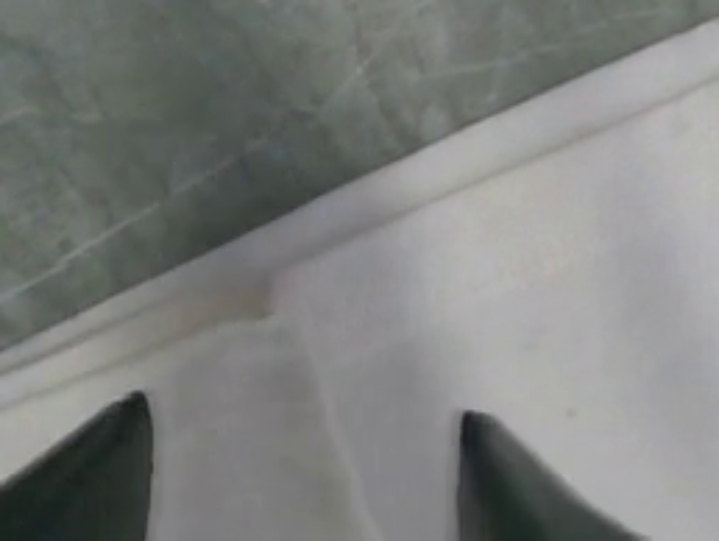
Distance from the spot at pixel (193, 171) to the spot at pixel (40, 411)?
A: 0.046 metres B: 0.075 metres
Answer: A
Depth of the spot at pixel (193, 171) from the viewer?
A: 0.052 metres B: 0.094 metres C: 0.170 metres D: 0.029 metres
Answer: C
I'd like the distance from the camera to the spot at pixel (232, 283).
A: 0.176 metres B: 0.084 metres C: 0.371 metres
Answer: A
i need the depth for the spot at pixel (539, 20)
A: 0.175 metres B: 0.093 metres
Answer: A
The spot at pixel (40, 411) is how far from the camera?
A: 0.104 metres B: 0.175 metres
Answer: B
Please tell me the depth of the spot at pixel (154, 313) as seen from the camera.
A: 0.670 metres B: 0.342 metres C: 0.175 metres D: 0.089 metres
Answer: C
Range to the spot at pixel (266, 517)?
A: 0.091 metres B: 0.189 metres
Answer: B
